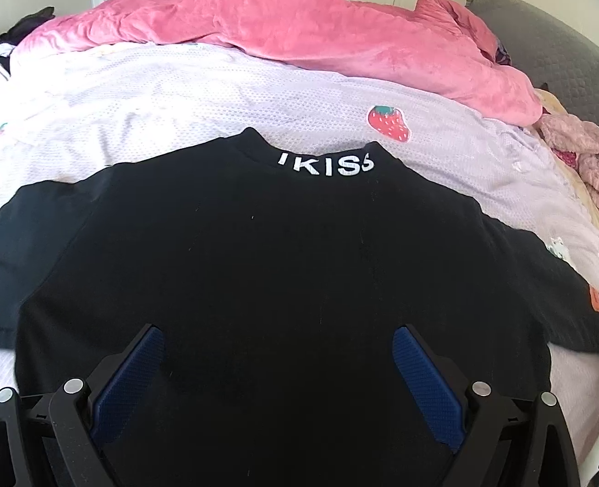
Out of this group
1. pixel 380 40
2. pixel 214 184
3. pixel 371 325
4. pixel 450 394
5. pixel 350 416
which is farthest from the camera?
pixel 380 40

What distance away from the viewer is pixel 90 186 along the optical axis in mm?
193

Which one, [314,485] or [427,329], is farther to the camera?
[427,329]

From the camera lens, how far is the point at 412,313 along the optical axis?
17.8 cm

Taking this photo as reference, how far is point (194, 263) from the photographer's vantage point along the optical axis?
0.17 metres

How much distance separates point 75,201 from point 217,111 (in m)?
0.18

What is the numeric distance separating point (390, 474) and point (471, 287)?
0.15 metres

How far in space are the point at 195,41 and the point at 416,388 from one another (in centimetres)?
60.1

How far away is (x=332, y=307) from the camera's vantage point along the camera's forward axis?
17.1cm

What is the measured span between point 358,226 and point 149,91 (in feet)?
1.03

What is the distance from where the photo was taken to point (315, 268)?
18.5 cm

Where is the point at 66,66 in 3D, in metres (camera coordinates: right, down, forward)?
(-0.434, -0.350, 0.317)

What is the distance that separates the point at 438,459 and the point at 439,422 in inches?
4.35

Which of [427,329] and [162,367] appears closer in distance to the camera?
[162,367]

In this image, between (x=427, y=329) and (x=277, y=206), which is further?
(x=277, y=206)

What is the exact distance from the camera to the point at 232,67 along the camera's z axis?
0.35m

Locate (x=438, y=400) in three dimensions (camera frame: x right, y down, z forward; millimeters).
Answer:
(46, 49, 72)

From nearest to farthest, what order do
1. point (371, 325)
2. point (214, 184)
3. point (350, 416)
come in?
point (350, 416)
point (371, 325)
point (214, 184)

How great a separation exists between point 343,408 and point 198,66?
1.466ft

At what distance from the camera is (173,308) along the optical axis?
15.0 cm

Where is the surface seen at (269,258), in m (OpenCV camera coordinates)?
(-0.019, 0.010, 0.181)

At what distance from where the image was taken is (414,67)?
370 mm

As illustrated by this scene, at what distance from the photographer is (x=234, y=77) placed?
0.34 m
